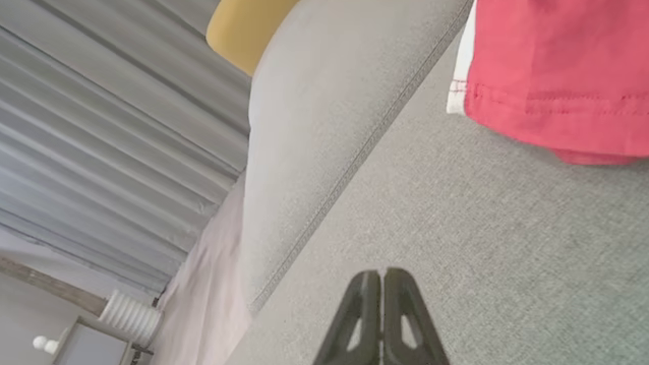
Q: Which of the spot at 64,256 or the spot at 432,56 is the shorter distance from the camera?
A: spot at 432,56
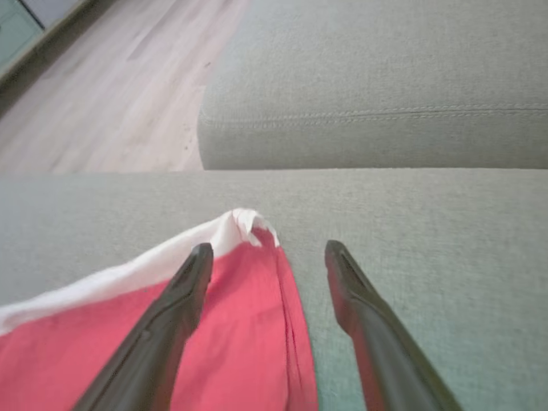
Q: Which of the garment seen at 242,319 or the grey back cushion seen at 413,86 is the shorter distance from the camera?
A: garment
